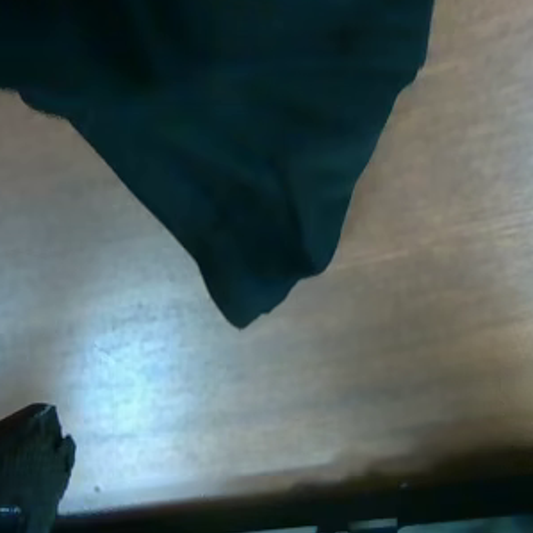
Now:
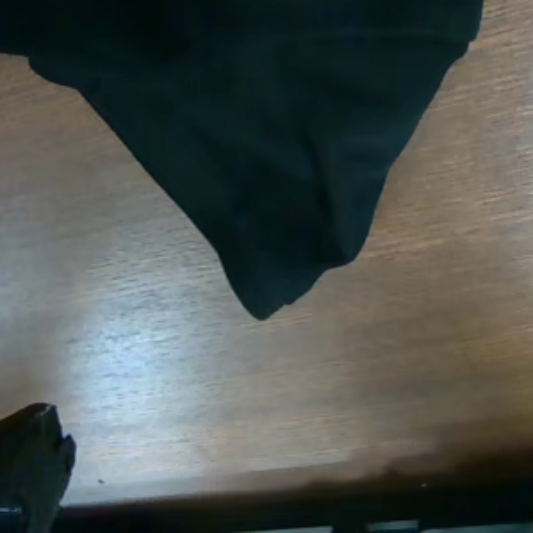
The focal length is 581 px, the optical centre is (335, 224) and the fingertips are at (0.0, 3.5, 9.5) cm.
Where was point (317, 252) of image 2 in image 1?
[289, 265]
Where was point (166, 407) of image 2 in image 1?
[157, 415]
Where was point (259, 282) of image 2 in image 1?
[237, 294]
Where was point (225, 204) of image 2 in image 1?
[204, 221]
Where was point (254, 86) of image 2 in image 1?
[223, 112]
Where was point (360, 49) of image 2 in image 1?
[319, 77]
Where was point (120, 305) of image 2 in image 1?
[111, 319]
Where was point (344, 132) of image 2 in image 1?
[306, 153]
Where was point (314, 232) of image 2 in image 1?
[286, 246]
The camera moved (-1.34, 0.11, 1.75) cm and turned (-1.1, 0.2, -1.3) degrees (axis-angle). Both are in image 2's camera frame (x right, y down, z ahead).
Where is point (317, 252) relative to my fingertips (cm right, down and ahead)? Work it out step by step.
Match in image 1: (289, 265)
Lens distortion: small
Corrected for the turn = (289, 265) rotated by (1.1, -0.2, 1.3) degrees = (286, 253)
Disparity in x = 286 - 317 = -31 px
Pixels from centre = 286 - 335 = -49 px
Depth = (focal length · move right - pixels from centre · move ahead) / disparity = (581 · (-1.34) - (-49) · 1.75) / (-31) = (-778.54 - (-85.75)) / (-31) = -692.79 / (-31) = 22.3 cm
Right of the camera = (x - centre x) · depth / focal length = (317 - 335) · 22.3 / 581 = -0.7 cm
Down from the camera = (y - centre y) · depth / focal length = (252 - 224) · 22.3 / 581 = 1.1 cm
From the fingertips = (right, down, depth) - fingertips = (-0.7, 1.1, 22.3) - (0.0, 3.5, 9.5) = (-0.7, -2.4, 12.8) cm
Between the fingers? no
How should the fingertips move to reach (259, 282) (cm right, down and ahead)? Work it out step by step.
Match in image 1: (237, 294)
Lens distortion: small
Corrected for the turn = (237, 294) rotated by (1.1, -0.2, 1.3) degrees = (234, 280)
Disparity in x = 234 - 259 = -25 px
Pixels from centre = 234 - 335 = -101 px
Depth = (focal length · move right - pixels from centre · move ahead) / disparity = (581 · (-1.34) - (-101) · 1.75) / (-25) = (-778.54 - (-176.75)) / (-25) = -601.79 / (-25) = 24.1 cm
Right of the camera = (x - centre x) · depth / focal length = (259 - 335) · 24.1 / 581 = -3.2 cm
Down from the camera = (y - centre y) · depth / focal length = (282 - 224) · 24.1 / 581 = 2.4 cm
From the fingertips = (right, down, depth) - fingertips = (-3.2, 2.4, 24.1) - (0.0, 3.5, 9.5) = (-3.2, -1.1, 14.6) cm
Between the fingers? no
